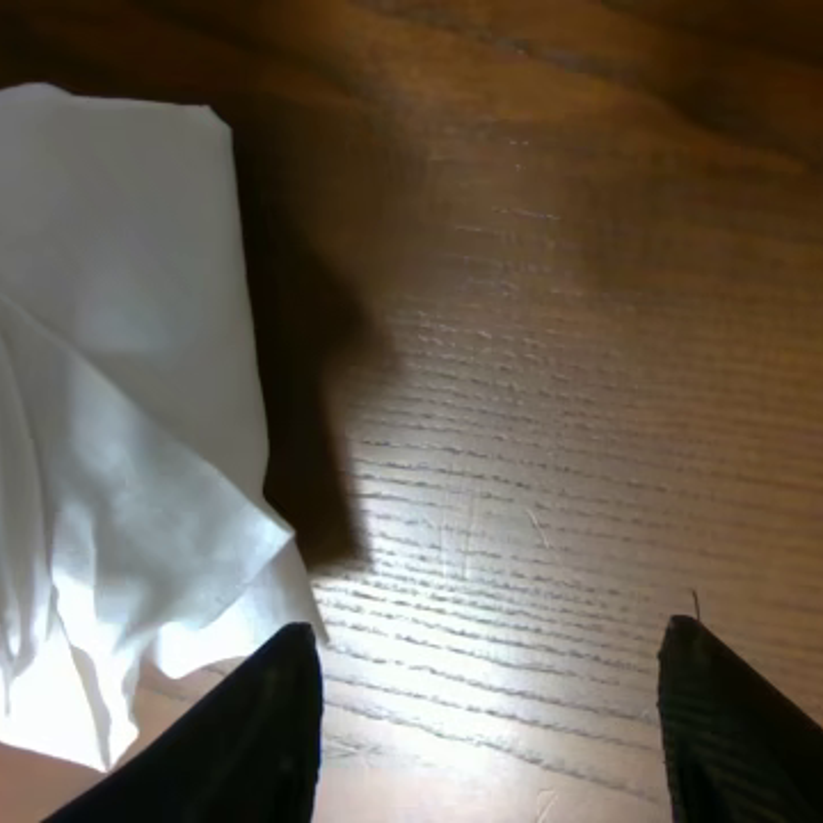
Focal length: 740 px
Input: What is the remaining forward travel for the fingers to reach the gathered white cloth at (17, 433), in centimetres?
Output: Something like 5.0 centimetres.
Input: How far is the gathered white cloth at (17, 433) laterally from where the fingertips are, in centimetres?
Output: For the gathered white cloth at (17, 433): 8.7 centimetres left.
